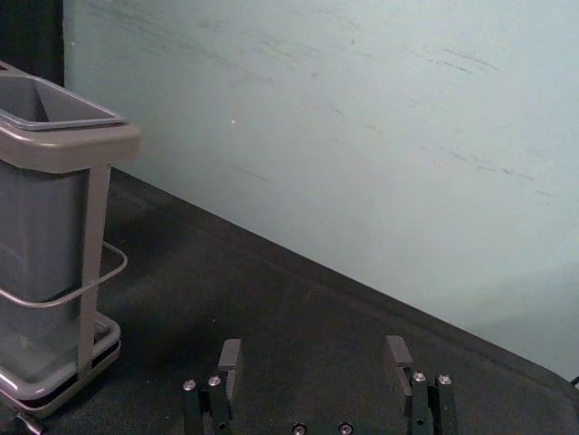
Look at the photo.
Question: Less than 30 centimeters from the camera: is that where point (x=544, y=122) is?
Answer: no

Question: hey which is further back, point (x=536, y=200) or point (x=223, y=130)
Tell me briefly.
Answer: That would be point (x=223, y=130).

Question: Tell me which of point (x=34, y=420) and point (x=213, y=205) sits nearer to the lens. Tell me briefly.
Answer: It's point (x=34, y=420).

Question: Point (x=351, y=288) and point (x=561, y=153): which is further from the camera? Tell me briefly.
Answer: Point (x=561, y=153) is the more distant one.

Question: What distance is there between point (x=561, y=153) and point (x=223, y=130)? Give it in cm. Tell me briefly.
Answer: Somewhere around 61.0 centimeters.

